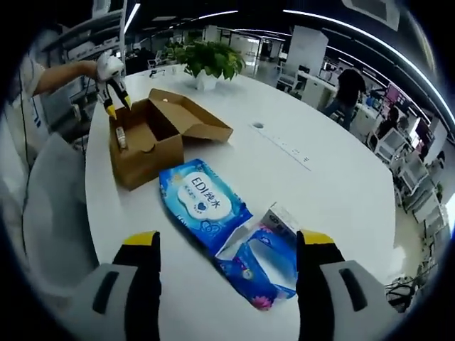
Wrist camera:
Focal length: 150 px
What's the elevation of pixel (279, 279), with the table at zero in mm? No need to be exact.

Its height is 60 millimeters.

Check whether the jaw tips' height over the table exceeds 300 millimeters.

nope

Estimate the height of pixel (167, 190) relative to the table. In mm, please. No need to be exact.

Its height is 36 millimeters.

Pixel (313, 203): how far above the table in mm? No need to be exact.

It's 0 millimeters up.

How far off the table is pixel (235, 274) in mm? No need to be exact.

Its height is 35 millimeters.

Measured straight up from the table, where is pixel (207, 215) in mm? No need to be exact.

Its height is 40 millimeters.

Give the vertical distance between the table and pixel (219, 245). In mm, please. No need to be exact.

Its height is 37 millimeters.

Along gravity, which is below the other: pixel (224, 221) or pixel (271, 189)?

Pixel (271, 189) is lower.

